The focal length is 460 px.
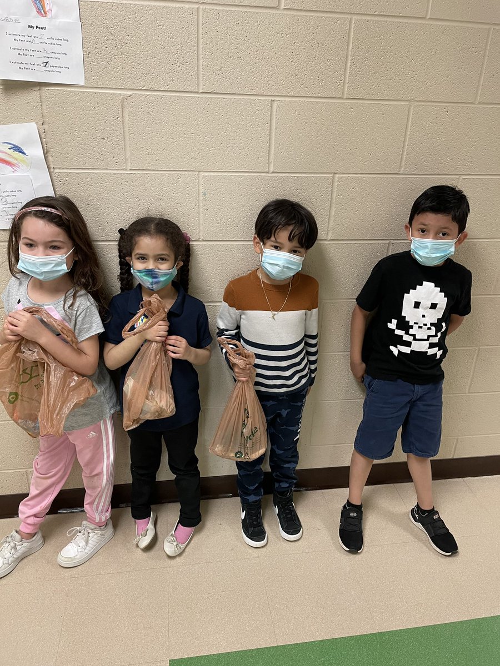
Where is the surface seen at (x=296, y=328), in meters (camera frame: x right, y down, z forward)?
(0.17, -0.02, 1.68)

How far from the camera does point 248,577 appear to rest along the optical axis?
5.75 feet

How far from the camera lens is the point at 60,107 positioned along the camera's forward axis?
1.46m

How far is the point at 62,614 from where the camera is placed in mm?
1593

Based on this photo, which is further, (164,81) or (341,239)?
(341,239)

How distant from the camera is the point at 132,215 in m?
1.61

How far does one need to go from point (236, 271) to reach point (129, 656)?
4.41 ft

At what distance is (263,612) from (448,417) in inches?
46.6

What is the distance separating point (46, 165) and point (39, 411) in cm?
83

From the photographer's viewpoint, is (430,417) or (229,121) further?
(430,417)

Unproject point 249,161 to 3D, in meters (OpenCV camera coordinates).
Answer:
(0.00, -0.60, 1.60)

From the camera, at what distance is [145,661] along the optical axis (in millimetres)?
1450

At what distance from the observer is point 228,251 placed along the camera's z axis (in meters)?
1.71

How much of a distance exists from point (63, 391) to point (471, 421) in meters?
1.81

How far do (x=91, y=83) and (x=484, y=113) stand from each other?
136cm

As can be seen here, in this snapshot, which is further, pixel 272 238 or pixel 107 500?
pixel 107 500

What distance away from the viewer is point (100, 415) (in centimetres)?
168

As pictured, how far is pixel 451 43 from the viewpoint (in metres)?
1.54

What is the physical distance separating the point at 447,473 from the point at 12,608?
6.39 ft

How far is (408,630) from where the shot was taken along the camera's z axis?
5.19ft

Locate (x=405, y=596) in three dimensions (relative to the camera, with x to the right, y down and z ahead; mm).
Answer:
(577, 980, 1702)
